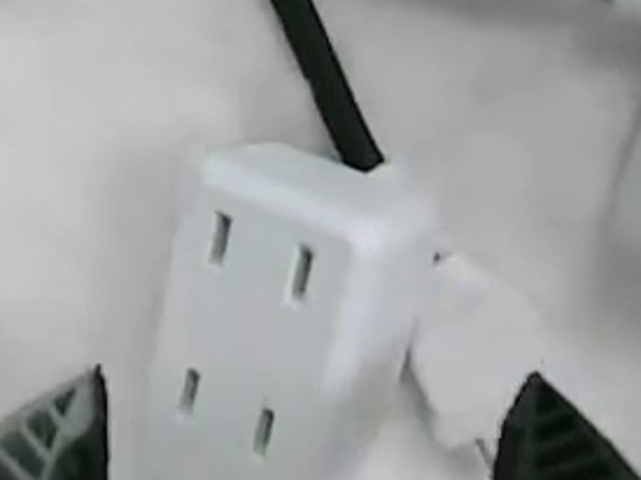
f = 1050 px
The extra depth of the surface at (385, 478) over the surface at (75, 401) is 4.8 cm.
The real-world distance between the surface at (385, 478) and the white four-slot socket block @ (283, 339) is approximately 4.3 cm.
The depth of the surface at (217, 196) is 13.1 cm.
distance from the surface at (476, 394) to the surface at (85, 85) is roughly 6.9 cm
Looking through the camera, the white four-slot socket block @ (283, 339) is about 13.2 cm away.
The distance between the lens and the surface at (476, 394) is 15.0 cm.
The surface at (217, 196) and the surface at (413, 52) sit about 3.6 cm from each other.
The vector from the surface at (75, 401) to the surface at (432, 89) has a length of 6.6 cm.
